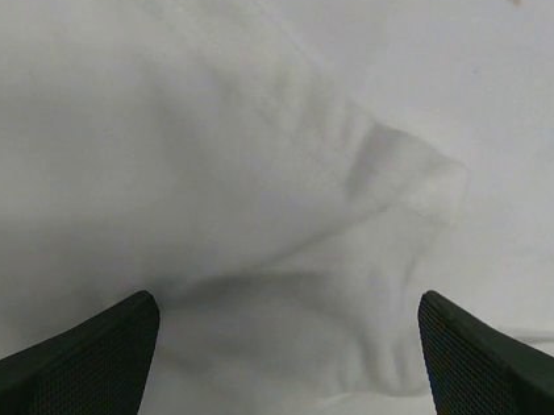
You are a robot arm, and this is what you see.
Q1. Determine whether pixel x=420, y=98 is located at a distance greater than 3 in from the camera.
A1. Yes.

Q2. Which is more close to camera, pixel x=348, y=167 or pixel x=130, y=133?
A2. Depth-wise, of pixel x=348, y=167 and pixel x=130, y=133, the nearer is pixel x=130, y=133.

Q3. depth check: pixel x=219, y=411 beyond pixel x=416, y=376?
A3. No.

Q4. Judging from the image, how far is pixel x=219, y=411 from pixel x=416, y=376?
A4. The direct distance between pixel x=219, y=411 and pixel x=416, y=376 works out to 3.0 in.

